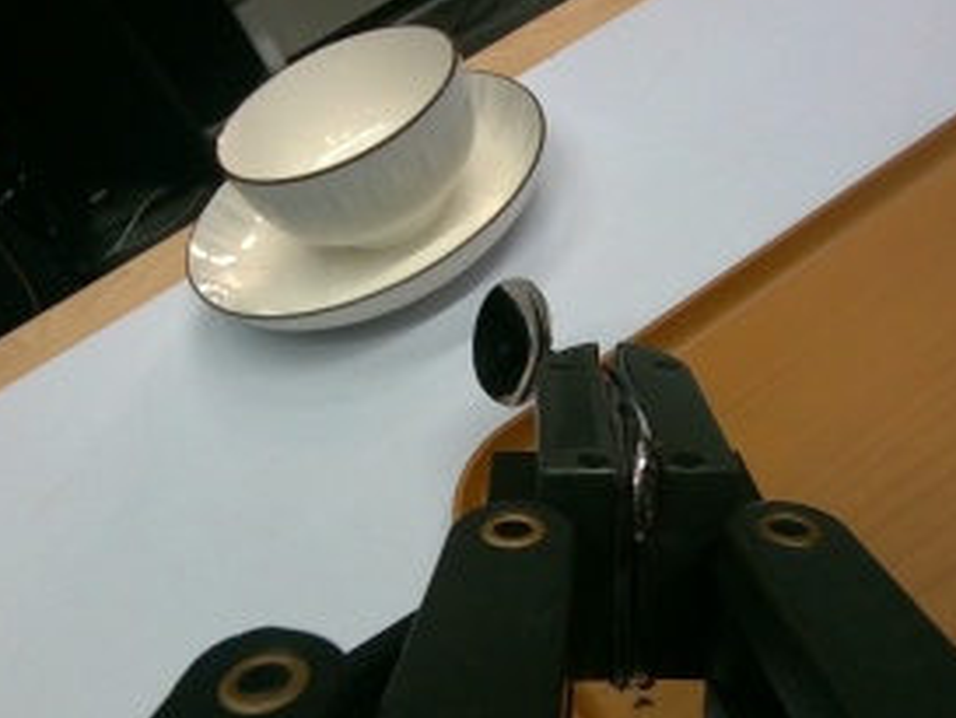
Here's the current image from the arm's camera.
need width of the white bowl at pixel (x=316, y=117)
Answer in metres.
=> 0.102 m
Estimate depth: the white bowl at pixel (x=316, y=117). Answer in metres.
=> 0.368 m
